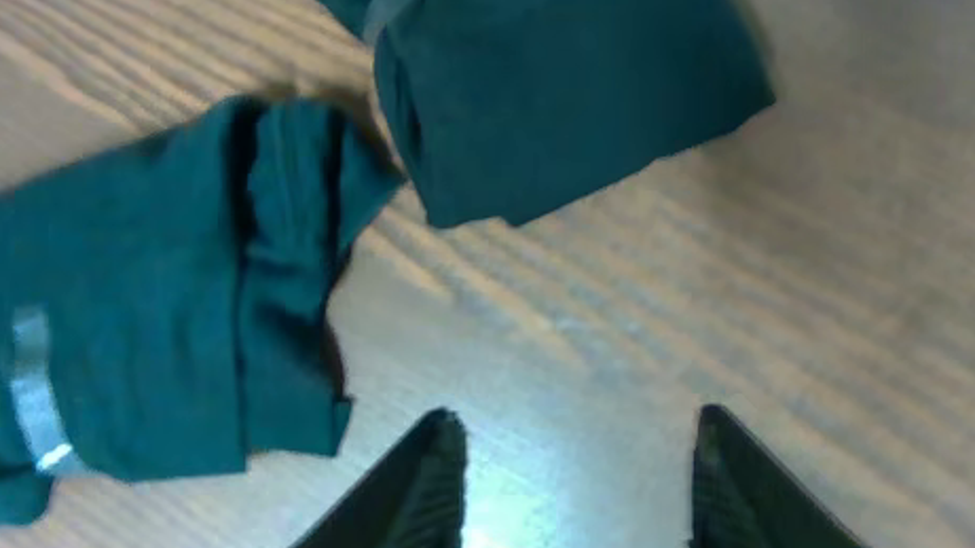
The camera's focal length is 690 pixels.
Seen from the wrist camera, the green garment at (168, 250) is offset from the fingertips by one hundred thirty-nine millimetres left.
